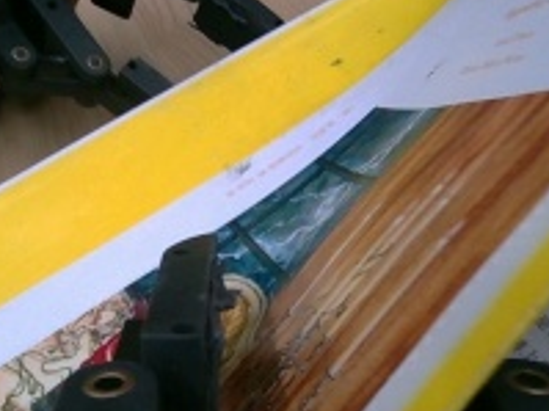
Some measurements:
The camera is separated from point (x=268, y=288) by 12.8 centimetres.
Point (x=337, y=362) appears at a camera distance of 9.3 centimetres.
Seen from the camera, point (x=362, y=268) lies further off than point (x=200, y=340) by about 3.5 centimetres.
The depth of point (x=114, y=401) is 6.5 centimetres.
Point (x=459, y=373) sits 6.1 centimetres from the camera.
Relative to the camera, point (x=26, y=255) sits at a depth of 14.8 centimetres.
